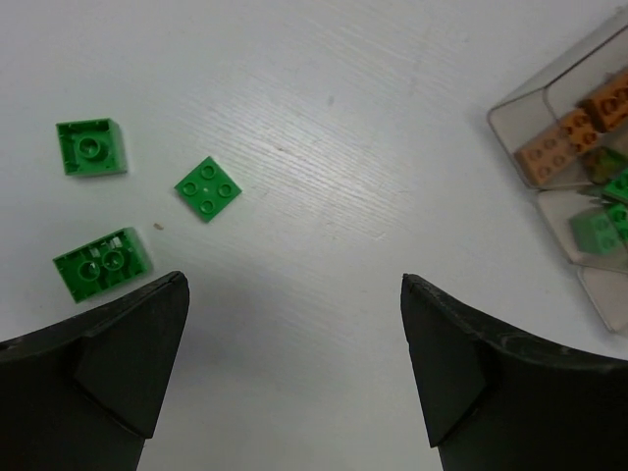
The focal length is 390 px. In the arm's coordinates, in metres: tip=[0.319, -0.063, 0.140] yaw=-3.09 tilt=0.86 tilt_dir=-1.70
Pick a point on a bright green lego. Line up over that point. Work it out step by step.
Bright green lego: at (105, 264)
Spot straight below the gripper: (262, 254)
Offset right in the image ≈ -0.101 m
Offset up in the image ≈ -0.004 m
Image right, in the arm's axes = (cos(yaw), sin(yaw)) = (cos(-3.09), sin(-3.09)) = (-0.999, -0.052)
Image up, in the arm's axes = (-sin(yaw), cos(yaw)) = (0.052, -0.999)
Move = offset right × image right + offset up × image up = -0.101 × (-0.999, -0.052) + (-0.004) × (0.052, -0.999) = (0.101, 0.009) m
New position = tip + move = (0.319, -0.063) + (0.101, 0.009) = (0.420, -0.054) m
Length of the move = √(0.101² + 0.009²) = 0.101 m
Lined up before moving (within 0.02 m)? 0.101 ≥ 0.02, so no
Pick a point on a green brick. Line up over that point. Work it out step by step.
Green brick: at (596, 235)
Spot straight below the gripper: (262, 254)
Offset right in the image ≈ 0.239 m
Offset up in the image ≈ 0.014 m
Image right, in the arm's axes = (cos(yaw), sin(yaw)) = (cos(-3.09), sin(-3.09)) = (-0.999, -0.052)
Image up, in the arm's axes = (-sin(yaw), cos(yaw)) = (0.052, -0.999)
Move = offset right × image right + offset up × image up = 0.239 × (-0.999, -0.052) + 0.014 × (0.052, -0.999) = (-0.238, -0.026) m
New position = tip + move = (0.319, -0.063) + (-0.238, -0.026) = (0.081, -0.089) m
Length of the move = √((-0.238)² + (-0.026)²) = 0.239 m
Lined up before moving (within 0.02 m)? 0.239 ≥ 0.02, so no
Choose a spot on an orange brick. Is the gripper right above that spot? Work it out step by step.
Orange brick: at (604, 105)
Spot straight below the gripper: (262, 254)
Offset right in the image ≈ 0.274 m
Offset up in the image ≈ 0.119 m
Image right, in the arm's axes = (cos(yaw), sin(yaw)) = (cos(-3.09), sin(-3.09)) = (-0.999, -0.052)
Image up, in the arm's axes = (-sin(yaw), cos(yaw)) = (0.052, -0.999)
Move = offset right × image right + offset up × image up = 0.274 × (-0.999, -0.052) + 0.119 × (0.052, -0.999) = (-0.268, -0.133) m
New position = tip + move = (0.319, -0.063) + (-0.268, -0.133) = (0.051, -0.196) m
Length of the move = √((-0.268)² + (-0.133)²) = 0.299 m
Lined up (within 0.02 m)? 0.299 ≥ 0.02, so no
